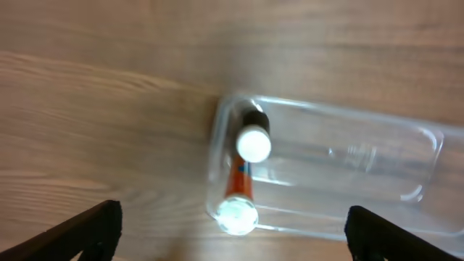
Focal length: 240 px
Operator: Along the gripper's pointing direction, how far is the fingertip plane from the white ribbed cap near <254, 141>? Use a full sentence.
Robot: The forward distance from the fingertips along the gripper's pointing direction to the white ribbed cap near <254, 141> is 10.7 cm.
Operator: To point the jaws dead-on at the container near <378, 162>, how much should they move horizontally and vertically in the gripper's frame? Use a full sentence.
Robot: To line the gripper up with the container near <378, 162> in its own frame, it should move 20.5 cm right and 11.1 cm down.
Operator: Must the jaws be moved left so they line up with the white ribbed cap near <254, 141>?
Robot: no
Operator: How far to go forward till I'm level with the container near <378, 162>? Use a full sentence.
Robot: The gripper's remaining advance to be level with the container near <378, 162> is 20.6 cm.
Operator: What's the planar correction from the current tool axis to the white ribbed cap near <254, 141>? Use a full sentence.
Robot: To line the gripper up with the white ribbed cap near <254, 141> in its own frame, it should move 1.9 cm right and 2.4 cm down.
